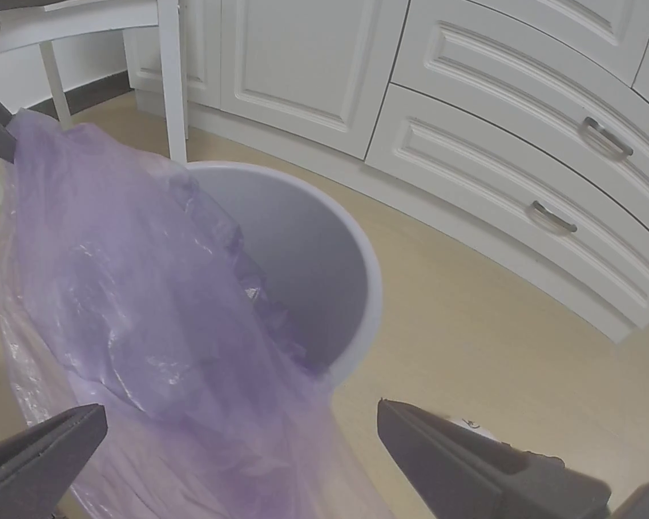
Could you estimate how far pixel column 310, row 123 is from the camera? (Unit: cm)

Its depth is about 64.2 cm.

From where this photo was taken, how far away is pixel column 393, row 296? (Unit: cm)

About 52.9 cm from the camera.

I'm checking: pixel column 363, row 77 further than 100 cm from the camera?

No.

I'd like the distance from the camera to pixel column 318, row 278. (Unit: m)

Around 0.265 m.

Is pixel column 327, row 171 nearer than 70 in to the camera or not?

Yes.

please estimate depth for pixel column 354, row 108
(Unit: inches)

The depth is 23.1 in.

